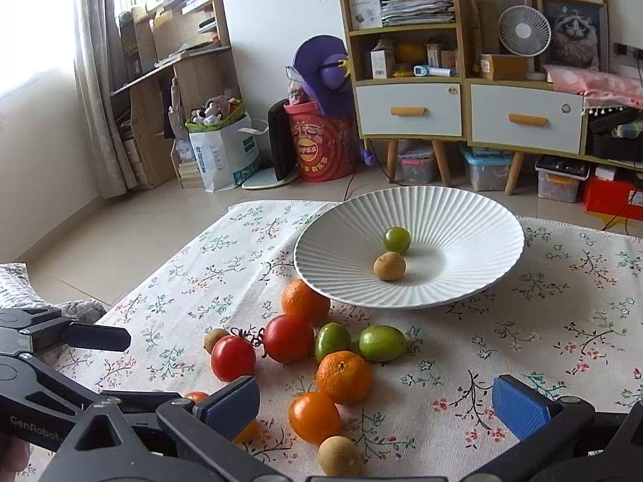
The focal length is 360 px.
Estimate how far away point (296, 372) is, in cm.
26.7
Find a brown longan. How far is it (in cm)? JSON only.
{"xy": [390, 266], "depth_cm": 31.6}
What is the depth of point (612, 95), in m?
0.770
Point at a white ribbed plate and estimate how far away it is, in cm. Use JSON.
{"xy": [464, 264], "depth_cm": 31.5}
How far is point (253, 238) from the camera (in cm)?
44.4
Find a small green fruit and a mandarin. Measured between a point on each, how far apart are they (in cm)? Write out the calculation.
Small green fruit: pixel (397, 239), depth ≈ 34.4 cm
Mandarin: pixel (344, 376), depth ≈ 22.6 cm
Offset in the image plane ≈ 11.2 cm
Depth offset = 34.4 - 22.6 = 11.8 cm
Straight-line distance = √(offset in the image plane² + depth offset²) = √(11.2² + 11.8²) = 16.3 cm
